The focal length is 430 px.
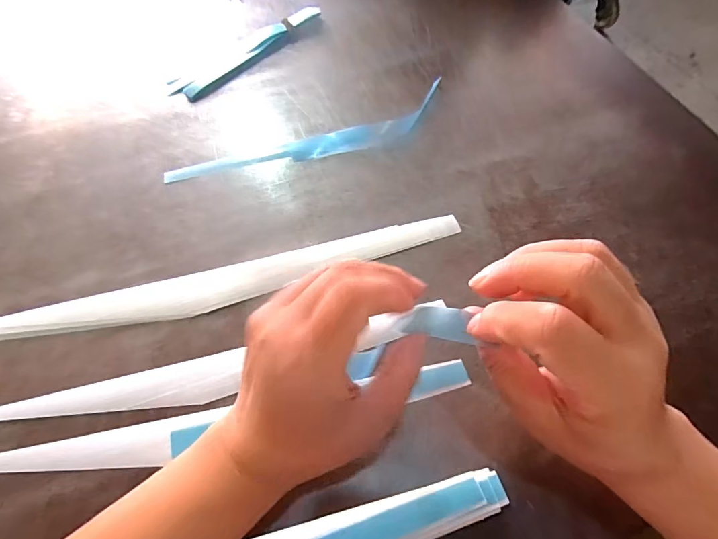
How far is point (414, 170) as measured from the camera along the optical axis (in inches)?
16.63

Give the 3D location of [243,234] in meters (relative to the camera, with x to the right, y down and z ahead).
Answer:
(-0.103, -0.031, 0.385)

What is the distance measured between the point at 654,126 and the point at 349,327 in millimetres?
446

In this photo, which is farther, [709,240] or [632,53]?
[632,53]

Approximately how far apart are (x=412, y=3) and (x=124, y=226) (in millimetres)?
459

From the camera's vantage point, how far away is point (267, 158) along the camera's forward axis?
0.44 m

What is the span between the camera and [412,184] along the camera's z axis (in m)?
0.41

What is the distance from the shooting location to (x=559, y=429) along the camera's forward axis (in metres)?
0.19

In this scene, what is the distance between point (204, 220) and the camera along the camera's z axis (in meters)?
0.39

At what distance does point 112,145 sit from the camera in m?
0.44

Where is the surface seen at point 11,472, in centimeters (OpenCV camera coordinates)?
(-23.2, 13.5, 28.7)

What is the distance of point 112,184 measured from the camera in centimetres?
41.8

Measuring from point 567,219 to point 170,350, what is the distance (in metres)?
0.35

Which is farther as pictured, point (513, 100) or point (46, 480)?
point (513, 100)

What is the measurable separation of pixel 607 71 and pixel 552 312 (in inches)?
18.31

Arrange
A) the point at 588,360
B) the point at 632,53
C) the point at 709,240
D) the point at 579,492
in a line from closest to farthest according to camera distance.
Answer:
the point at 588,360
the point at 579,492
the point at 709,240
the point at 632,53

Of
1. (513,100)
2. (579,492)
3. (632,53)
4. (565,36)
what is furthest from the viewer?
(632,53)

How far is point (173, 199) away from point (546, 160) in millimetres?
362

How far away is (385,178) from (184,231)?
0.632 feet

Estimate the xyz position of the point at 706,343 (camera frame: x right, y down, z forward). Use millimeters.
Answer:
(267, 56, 331)

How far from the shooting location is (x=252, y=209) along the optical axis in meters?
0.40

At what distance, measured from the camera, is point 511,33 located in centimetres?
53.7

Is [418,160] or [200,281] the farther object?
[418,160]
